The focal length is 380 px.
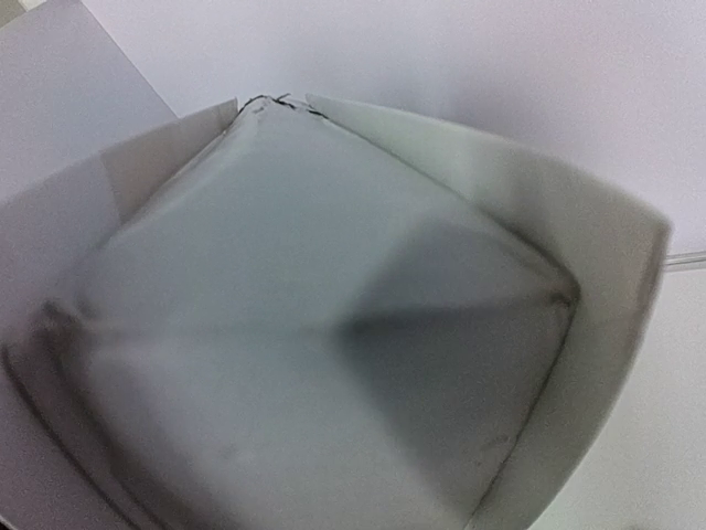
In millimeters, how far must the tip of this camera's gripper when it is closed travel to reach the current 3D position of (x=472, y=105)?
499

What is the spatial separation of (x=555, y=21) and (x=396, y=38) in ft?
0.682

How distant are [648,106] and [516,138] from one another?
0.646 feet

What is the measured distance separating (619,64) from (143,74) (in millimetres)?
842

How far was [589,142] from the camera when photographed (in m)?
0.428

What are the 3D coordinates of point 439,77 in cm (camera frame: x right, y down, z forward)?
(12.8, -25.5, 46.3)

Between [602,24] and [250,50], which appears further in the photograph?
[250,50]

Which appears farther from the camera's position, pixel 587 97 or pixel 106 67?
pixel 106 67

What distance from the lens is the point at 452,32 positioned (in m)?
0.405

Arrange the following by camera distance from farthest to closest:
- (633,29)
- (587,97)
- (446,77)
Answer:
(446,77) > (587,97) > (633,29)

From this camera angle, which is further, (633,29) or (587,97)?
(587,97)

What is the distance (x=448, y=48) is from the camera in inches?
16.71

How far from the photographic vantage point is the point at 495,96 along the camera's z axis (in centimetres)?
44.8

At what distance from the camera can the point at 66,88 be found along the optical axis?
1.763 ft

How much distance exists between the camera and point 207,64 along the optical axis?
0.590 m

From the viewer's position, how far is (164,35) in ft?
1.855

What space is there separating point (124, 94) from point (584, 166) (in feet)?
2.747

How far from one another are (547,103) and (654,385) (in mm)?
404

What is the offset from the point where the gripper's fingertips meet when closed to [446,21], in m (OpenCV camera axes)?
(0.124, -0.356, 0.303)

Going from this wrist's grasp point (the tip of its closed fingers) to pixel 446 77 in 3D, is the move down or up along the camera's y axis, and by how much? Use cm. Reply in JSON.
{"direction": "up", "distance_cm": 30.5}

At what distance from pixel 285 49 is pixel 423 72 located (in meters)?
0.216

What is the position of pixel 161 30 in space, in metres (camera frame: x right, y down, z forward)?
(-0.340, -0.436, 0.556)

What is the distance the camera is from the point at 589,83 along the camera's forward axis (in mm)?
369

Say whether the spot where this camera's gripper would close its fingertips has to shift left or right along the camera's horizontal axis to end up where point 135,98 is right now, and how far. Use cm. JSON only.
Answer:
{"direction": "left", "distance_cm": 43.6}

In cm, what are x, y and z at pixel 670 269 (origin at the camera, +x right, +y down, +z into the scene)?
(52.5, 0.7, 45.8)

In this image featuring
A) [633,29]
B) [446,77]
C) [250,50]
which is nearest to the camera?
[633,29]

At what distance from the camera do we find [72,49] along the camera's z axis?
53.7 centimetres
